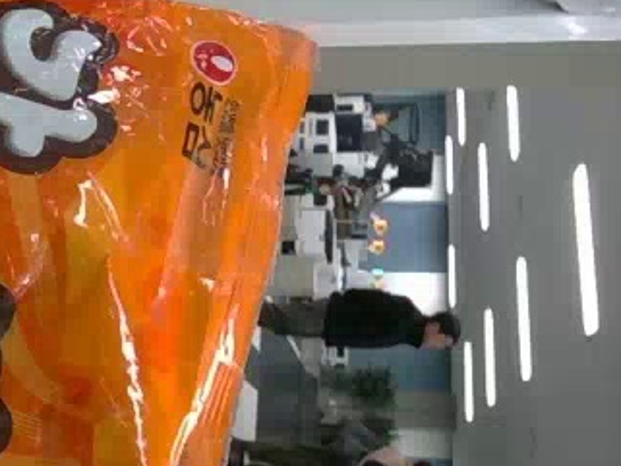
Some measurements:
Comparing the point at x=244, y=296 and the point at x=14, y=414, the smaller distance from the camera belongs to the point at x=14, y=414.
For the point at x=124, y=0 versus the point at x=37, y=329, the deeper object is the point at x=124, y=0.
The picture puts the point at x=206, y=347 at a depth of 0.181 meters.
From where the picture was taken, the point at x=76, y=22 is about 0.185 meters away.
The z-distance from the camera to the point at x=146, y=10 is 0.194 meters.
